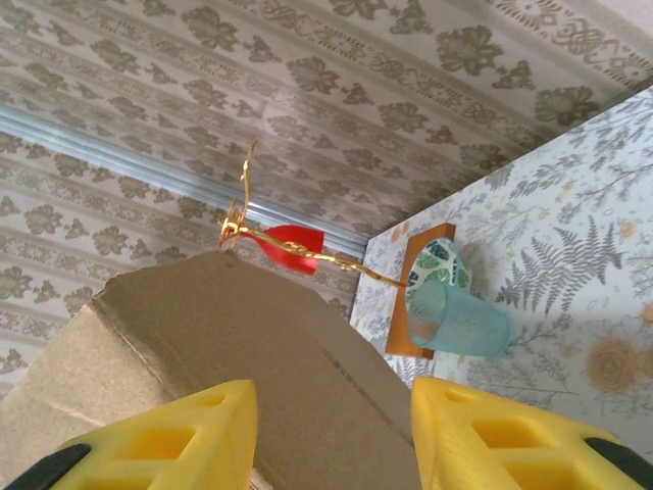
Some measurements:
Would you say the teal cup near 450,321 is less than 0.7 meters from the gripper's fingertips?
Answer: yes
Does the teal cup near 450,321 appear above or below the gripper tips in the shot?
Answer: above
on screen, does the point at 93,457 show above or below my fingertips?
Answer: below
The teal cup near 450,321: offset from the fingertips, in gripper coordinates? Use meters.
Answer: 0.126 to the right, then 0.174 down, then 0.270 forward
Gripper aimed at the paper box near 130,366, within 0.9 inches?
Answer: no
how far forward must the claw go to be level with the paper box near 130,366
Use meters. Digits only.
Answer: 0.018
